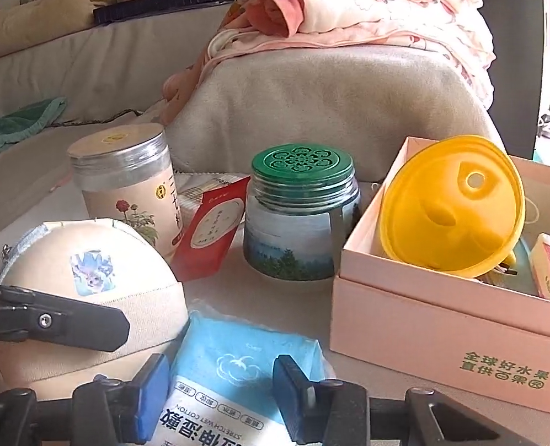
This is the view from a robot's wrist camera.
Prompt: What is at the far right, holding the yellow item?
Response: It is an open pink box with Chinese writing on its front.

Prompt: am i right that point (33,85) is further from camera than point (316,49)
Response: Yes

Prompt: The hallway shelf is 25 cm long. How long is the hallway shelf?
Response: The hallway shelf is 25 cm long.

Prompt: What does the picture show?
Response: A gripper reaches toward a blue and white packet on a table with jars, a cream-coloured bag-like item and a pink box, in front of a sofa with pink fabric on it.

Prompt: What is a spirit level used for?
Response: It is used to check whether a surface is level or upright.

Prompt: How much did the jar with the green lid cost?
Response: I can't tell its price from the photo.

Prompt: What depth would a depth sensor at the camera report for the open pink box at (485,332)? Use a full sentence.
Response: The open pink box at (485,332) lies at roughly 17.1 cm from the camera.

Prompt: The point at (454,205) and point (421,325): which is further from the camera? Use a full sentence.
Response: For the point at (454,205) versus point (421,325), the deeper object is the point at (454,205).

